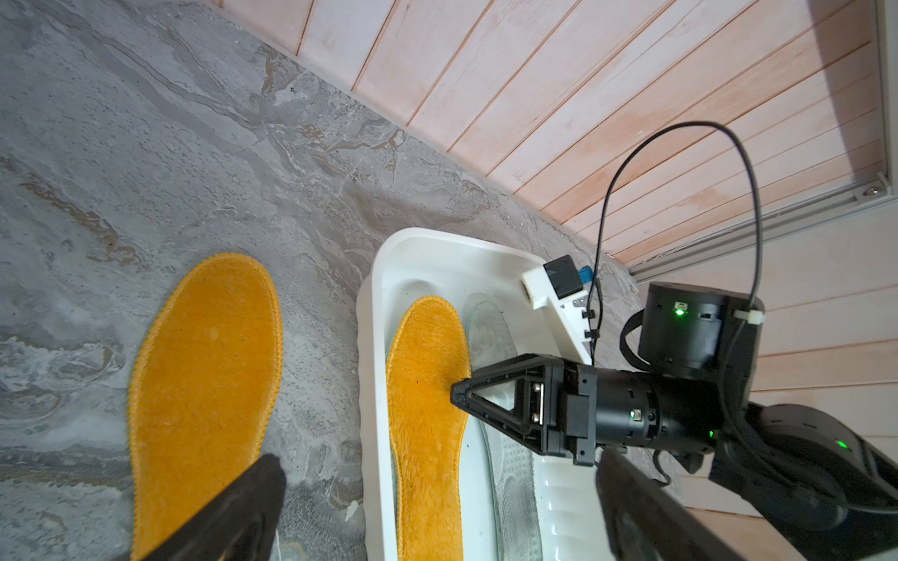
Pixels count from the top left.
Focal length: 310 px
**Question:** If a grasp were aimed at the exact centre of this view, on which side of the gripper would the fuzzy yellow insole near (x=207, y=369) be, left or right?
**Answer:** Left.

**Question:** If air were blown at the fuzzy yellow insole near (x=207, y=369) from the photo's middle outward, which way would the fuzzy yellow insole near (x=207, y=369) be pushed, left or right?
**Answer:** Left.

